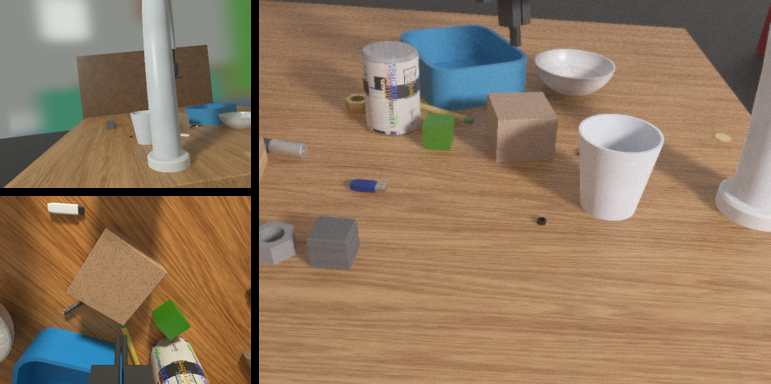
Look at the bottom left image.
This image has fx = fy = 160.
Tell me how far it is between the cube @ (170, 319) and point (134, 300). Measure in inches. Answer in JSON. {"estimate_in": 2.8}
Judging from the image, how far is the pen @ (130, 344) from the box @ (117, 276)? Measure in inches. Answer in JSON. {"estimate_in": 5.9}
From the camera, how far is the box @ (117, 276)? Measure in inches. Answer in JSON. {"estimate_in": 6.9}
